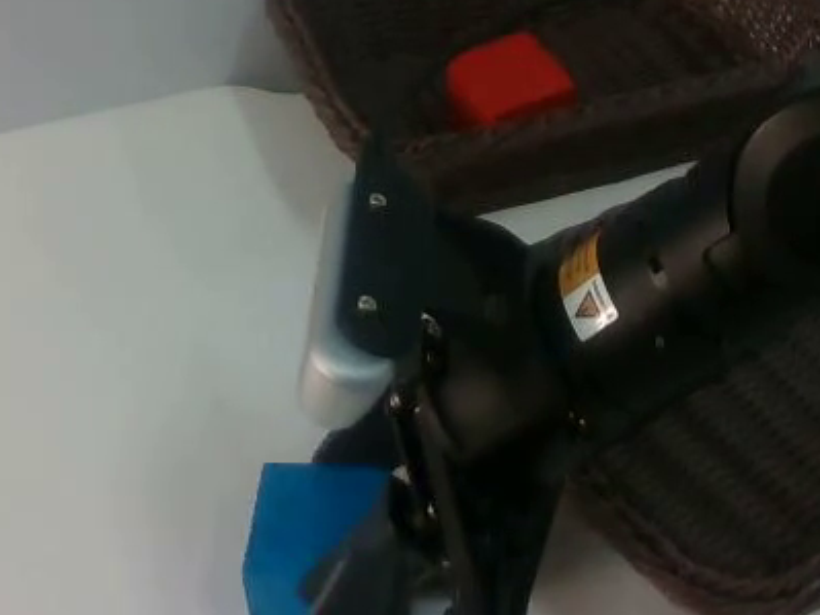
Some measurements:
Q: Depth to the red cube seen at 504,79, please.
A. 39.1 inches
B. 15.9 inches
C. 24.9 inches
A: C
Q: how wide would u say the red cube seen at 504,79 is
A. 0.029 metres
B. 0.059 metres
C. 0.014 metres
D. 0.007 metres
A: B
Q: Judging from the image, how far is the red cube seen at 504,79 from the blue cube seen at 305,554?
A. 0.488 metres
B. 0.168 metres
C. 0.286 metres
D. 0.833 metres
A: C
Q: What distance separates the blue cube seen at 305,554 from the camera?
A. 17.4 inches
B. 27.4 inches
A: A
